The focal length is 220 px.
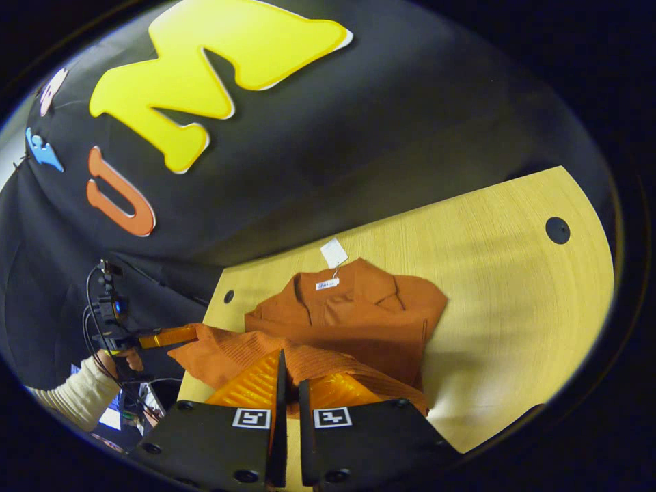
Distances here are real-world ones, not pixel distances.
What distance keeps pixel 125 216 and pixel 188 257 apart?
282 mm

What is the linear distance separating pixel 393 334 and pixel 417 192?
0.28 metres

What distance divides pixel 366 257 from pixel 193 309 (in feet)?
2.86

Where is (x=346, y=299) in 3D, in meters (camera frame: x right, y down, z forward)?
(0.037, 0.111, 0.393)

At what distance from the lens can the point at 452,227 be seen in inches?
14.17

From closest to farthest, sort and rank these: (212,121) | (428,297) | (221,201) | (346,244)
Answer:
(212,121) < (428,297) < (221,201) < (346,244)

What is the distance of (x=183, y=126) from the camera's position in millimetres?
215

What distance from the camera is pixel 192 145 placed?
0.25 metres

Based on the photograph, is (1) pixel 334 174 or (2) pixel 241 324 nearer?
(1) pixel 334 174

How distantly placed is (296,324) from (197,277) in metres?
0.67

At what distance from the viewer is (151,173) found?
290 millimetres

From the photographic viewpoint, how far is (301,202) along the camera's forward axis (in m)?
0.40

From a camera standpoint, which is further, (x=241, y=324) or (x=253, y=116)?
(x=241, y=324)

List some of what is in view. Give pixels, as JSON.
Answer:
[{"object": "cream cuff", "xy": [83, 396]}]

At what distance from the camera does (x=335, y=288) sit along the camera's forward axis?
42.9 centimetres

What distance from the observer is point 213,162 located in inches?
11.10

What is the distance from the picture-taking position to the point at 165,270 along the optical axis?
78.5cm

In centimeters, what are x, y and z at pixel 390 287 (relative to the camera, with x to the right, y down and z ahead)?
(10.5, 7.6, 34.8)
